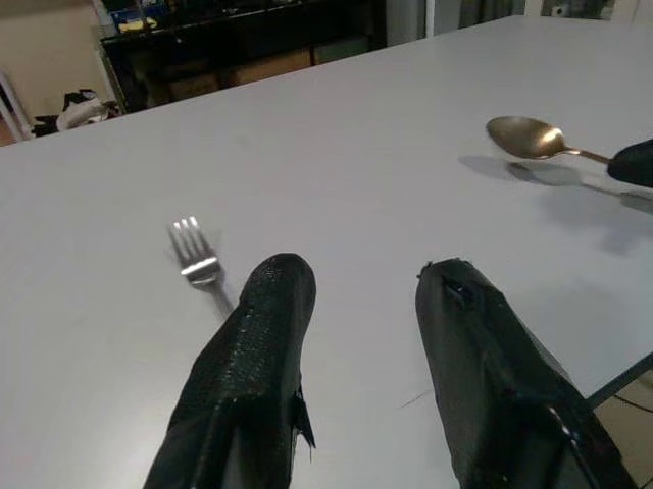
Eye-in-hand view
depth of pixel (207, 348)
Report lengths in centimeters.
7.2 cm or so.
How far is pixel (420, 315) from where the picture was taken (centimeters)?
Depth: 10.1 cm.
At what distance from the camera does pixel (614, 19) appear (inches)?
36.9 in.
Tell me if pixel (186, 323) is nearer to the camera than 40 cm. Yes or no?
Yes
